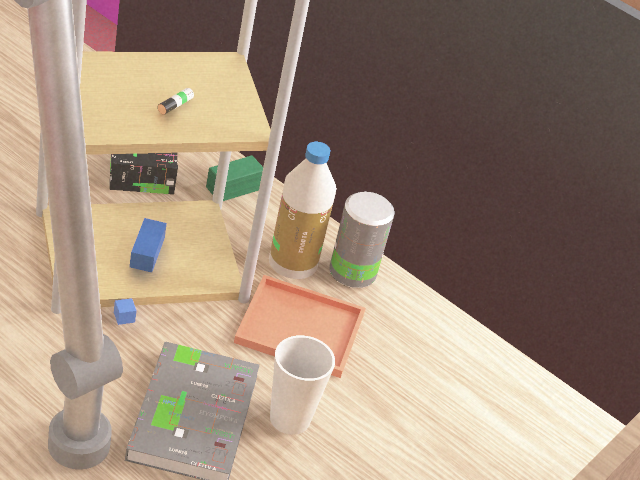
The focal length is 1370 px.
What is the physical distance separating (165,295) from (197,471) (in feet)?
0.919

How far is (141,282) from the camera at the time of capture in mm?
1767

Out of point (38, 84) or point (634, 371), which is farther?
point (634, 371)

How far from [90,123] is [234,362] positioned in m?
0.340

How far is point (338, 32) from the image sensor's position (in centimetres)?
218.5

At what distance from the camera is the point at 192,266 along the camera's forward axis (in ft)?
5.926

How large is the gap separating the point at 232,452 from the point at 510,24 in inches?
30.15

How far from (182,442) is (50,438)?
0.149 metres

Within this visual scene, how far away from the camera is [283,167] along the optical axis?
2.411 m

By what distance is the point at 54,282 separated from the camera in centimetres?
168.6

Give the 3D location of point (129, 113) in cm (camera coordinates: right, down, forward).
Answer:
(-22.4, -14.9, 161.4)

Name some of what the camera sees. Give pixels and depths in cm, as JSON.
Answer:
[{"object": "box", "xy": [144, 172], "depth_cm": 189.5}, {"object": "battery", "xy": [175, 101], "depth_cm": 162.6}]

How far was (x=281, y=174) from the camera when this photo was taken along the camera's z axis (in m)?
2.423

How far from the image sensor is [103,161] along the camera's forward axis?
6.411ft

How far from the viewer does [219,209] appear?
190.0cm

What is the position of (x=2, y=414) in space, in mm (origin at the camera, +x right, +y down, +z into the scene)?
(-367, 202, 1587)

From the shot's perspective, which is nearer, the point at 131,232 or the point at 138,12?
the point at 131,232
